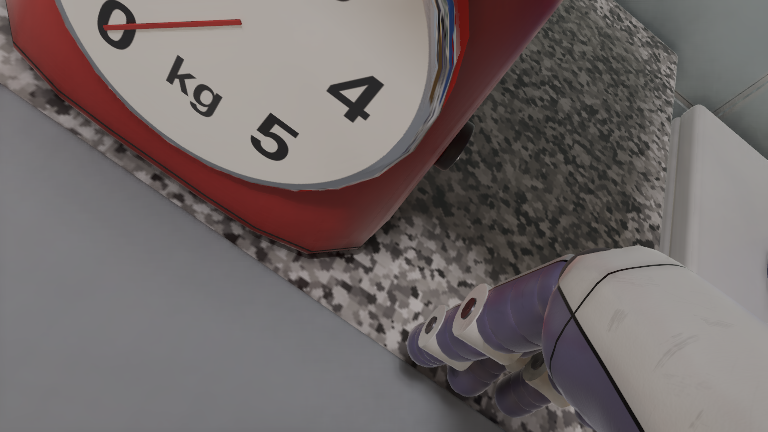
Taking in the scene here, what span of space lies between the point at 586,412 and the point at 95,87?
0.188 meters

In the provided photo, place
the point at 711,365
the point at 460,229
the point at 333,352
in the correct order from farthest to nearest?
the point at 460,229, the point at 333,352, the point at 711,365

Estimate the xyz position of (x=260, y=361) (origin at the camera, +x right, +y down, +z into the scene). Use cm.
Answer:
(-4.1, 4.8, 22.9)

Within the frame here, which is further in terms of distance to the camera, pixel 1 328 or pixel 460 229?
pixel 460 229

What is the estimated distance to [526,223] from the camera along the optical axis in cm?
34.5

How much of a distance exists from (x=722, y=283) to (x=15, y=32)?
401 mm

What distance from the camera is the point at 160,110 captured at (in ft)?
0.724

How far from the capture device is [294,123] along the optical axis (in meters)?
0.205

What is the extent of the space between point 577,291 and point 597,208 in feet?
0.883

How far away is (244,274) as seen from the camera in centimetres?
24.2

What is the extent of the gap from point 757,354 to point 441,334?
0.106 meters

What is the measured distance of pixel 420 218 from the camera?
30.9 centimetres

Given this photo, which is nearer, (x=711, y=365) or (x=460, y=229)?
(x=711, y=365)

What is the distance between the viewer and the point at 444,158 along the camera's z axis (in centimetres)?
26.8

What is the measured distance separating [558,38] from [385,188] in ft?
0.875

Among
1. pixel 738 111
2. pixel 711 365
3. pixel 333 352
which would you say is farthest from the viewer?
pixel 738 111

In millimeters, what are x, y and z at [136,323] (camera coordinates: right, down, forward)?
(-76, 33, 214)

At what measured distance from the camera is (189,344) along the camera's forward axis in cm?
21.9

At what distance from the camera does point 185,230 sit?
238 mm

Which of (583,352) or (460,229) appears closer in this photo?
(583,352)

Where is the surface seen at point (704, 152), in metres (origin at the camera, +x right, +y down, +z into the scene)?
(0.233, -0.046, 0.507)

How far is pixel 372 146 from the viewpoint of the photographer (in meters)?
0.200

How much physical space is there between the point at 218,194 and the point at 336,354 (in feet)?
0.229
